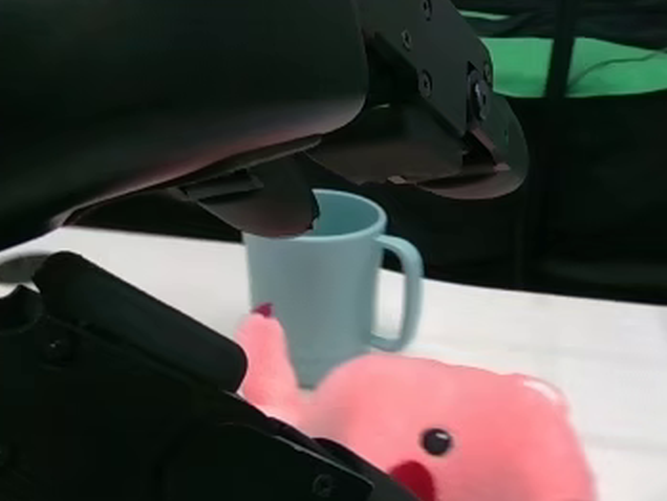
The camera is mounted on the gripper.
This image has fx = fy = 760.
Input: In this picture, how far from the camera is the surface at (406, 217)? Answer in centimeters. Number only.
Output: 77.8
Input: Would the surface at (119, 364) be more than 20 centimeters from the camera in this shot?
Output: no
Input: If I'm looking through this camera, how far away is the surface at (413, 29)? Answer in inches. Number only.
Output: 5.0
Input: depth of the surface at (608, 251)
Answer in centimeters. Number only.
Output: 85.2
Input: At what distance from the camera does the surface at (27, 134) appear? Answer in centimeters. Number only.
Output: 6.4
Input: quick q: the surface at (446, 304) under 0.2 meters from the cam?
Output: no
